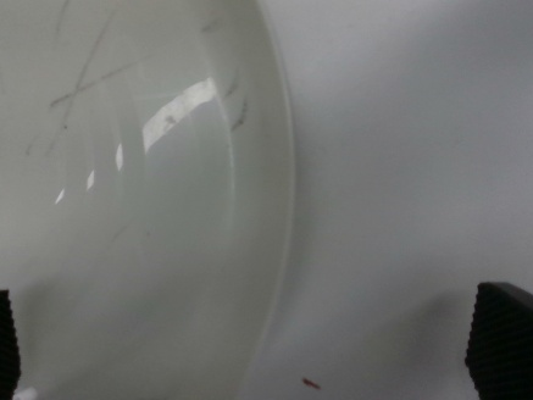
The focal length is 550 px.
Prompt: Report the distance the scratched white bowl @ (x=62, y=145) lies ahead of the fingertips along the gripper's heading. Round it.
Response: 3 centimetres.

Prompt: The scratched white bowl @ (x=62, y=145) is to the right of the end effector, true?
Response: No.

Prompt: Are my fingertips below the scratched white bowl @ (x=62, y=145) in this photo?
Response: Yes.

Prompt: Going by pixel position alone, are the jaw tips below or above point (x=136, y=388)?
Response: Above.

